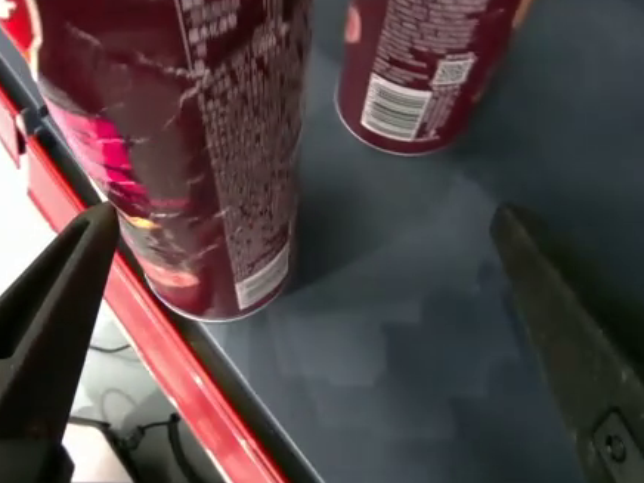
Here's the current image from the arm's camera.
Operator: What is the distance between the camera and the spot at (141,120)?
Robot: 8.8 cm
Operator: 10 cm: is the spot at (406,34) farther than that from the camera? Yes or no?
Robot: yes
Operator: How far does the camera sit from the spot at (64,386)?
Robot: 8.7 cm
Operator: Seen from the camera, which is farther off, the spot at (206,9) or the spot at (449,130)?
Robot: the spot at (449,130)
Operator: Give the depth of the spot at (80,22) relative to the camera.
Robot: 6.9 cm
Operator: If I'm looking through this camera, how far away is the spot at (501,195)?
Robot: 23.5 cm
